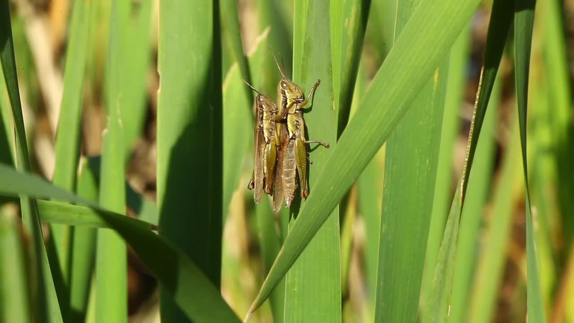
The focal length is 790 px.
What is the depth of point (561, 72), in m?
0.180
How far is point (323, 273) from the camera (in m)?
0.123
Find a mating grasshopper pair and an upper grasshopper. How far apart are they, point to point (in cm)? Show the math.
Mating grasshopper pair: pixel (281, 143), depth ≈ 17.1 cm
Upper grasshopper: pixel (295, 138), depth ≈ 16.7 cm
Difference across the image ≈ 0.3 cm
Depth difference = 17.1 - 16.7 = 0.4 cm
Total distance = sqrt(difference across the image^2 + depth difference^2) = sqrt(0.3^2 + 0.4^2) = 0.5 cm
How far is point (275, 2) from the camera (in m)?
0.172
